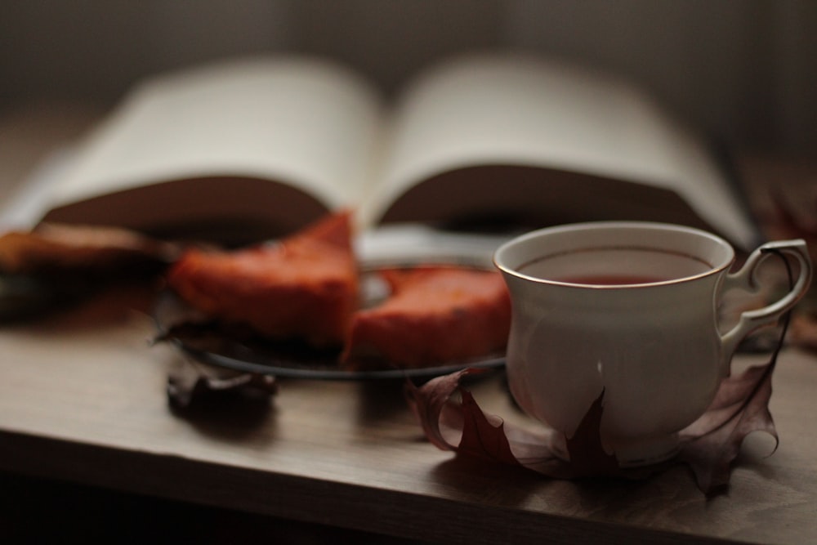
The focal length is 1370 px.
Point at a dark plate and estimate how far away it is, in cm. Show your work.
Pixel: (281, 353)
Endpoints: (158, 333), (502, 365)
Apparent size = sqrt((502 - 158)^2 + (365 - 333)^2) = 345 px
Real size: about 12.6 cm
Depth = focal length * real size / apparent size = 1370 * 12.6 / 345 = 50.0 cm
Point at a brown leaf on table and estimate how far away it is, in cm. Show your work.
Pixel: (586, 443)
Endpoints: (422, 426), (775, 433)
Apparent size = sqrt((775 - 422)^2 + (433 - 426)^2) = 353 px
Real size: about 10.9 cm
Depth = focal length * real size / apparent size = 1370 * 10.9 / 353 = 42.3 cm
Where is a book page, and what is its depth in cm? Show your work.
Pixel: (548, 133)
Endpoints: (401, 107), (718, 172)
Apparent size = sqrt((718 - 401)^2 + (172 - 107)^2) = 324 px
Real size: about 15.4 cm
Depth = focal length * real size / apparent size = 1370 * 15.4 / 324 = 65.1 cm
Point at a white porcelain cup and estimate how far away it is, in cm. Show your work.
Pixel: (628, 327)
Endpoints: (508, 354), (810, 280)
Apparent size = sqrt((810 - 508)^2 + (354 - 280)^2) = 311 px
Real size: about 9.3 cm
Depth = focal length * real size / apparent size = 1370 * 9.3 / 311 = 41.0 cm
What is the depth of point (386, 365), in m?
0.472
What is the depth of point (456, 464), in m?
0.425
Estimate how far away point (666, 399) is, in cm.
40.4
